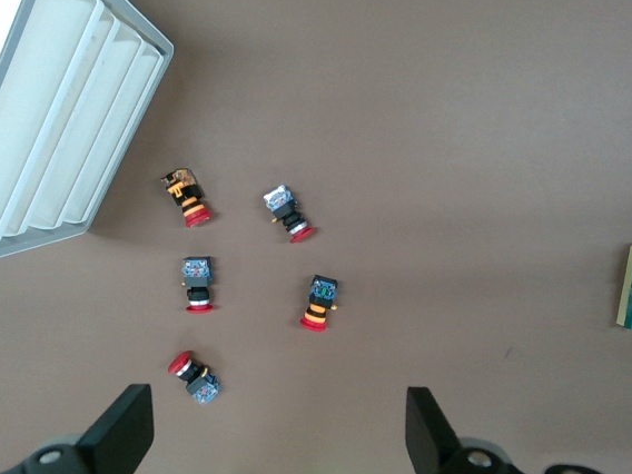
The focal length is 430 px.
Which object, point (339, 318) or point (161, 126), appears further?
point (339, 318)

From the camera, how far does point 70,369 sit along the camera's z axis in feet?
2.082

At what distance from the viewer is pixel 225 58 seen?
0.575 meters

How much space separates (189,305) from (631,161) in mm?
656

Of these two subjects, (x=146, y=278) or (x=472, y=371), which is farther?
(x=472, y=371)

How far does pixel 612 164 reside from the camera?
0.617 meters

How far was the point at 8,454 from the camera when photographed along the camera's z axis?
2.138ft

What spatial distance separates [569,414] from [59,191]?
79.2cm

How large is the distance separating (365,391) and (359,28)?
51.9 centimetres

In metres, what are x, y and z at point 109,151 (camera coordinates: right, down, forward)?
(-0.267, -0.110, 0.553)

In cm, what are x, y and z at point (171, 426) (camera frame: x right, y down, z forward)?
(-22.5, 29.6, 65.6)

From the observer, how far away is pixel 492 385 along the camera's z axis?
663 mm

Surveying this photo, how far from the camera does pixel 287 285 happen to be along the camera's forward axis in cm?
62.7

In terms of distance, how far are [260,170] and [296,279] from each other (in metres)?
0.163

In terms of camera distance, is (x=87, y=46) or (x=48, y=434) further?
(x=48, y=434)

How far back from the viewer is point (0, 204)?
384 mm

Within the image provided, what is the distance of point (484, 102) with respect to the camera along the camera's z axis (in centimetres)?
59.6

